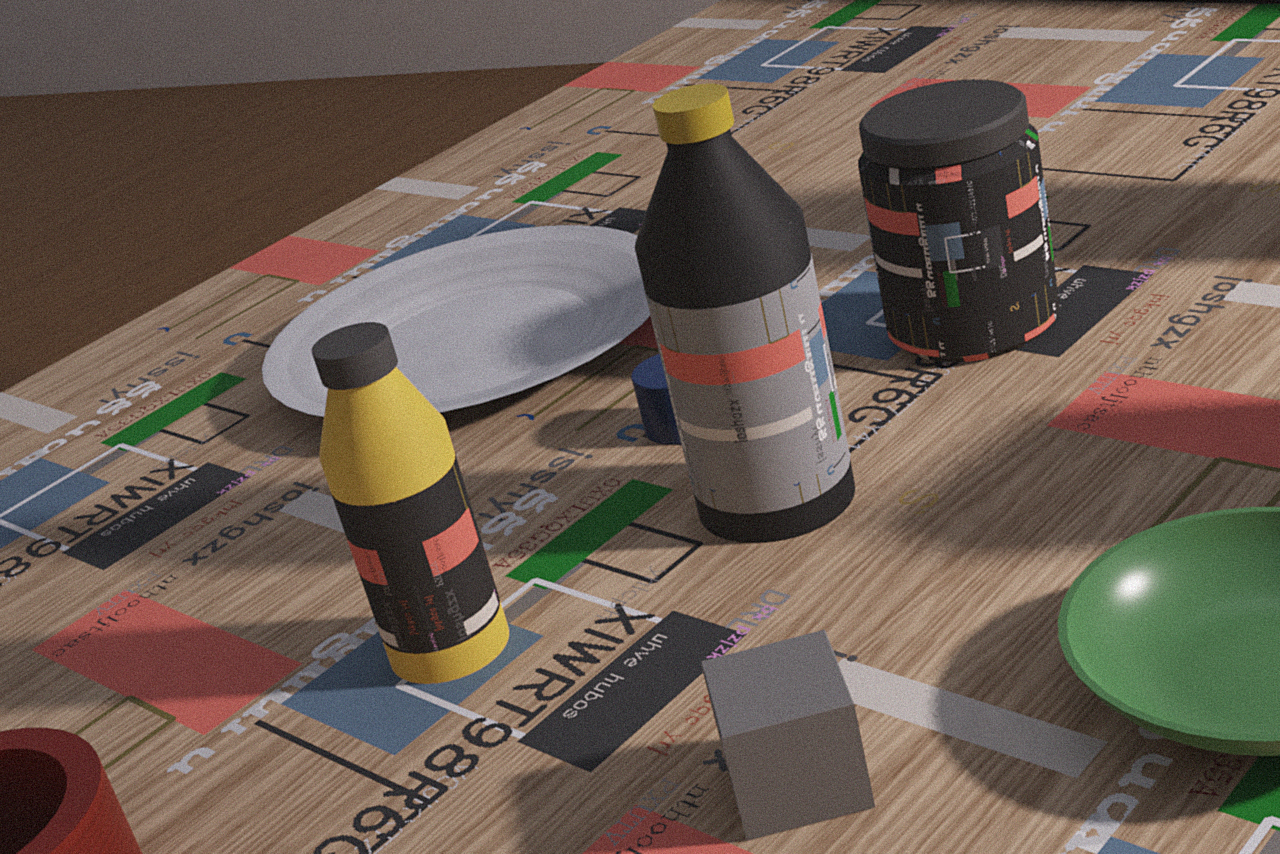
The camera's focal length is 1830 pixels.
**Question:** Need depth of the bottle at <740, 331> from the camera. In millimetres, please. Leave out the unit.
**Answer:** 721

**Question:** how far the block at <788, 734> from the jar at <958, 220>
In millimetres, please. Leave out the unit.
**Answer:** 321

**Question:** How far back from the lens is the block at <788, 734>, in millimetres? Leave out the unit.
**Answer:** 590

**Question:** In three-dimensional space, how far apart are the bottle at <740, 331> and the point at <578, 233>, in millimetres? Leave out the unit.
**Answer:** 370

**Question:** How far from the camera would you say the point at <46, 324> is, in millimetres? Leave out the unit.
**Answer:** 3055

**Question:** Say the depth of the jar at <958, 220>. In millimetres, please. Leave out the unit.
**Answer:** 828

